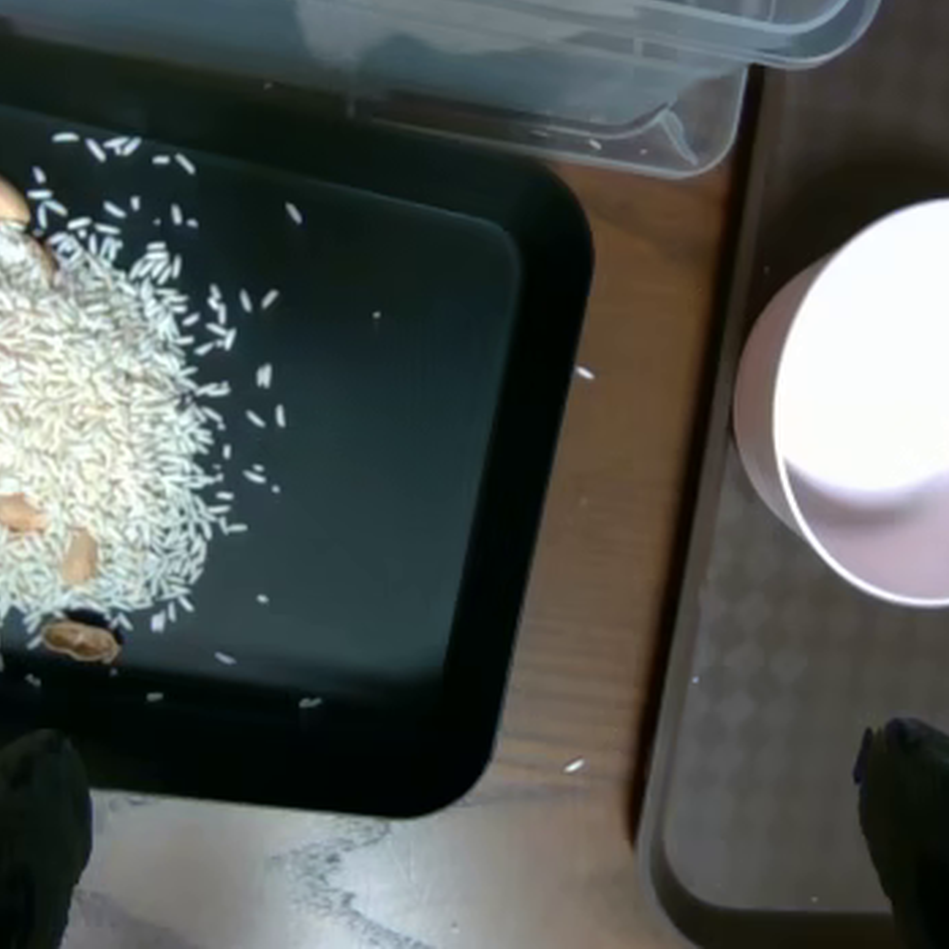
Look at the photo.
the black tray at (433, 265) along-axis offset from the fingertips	202 millimeters.
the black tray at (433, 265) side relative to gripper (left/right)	Left.
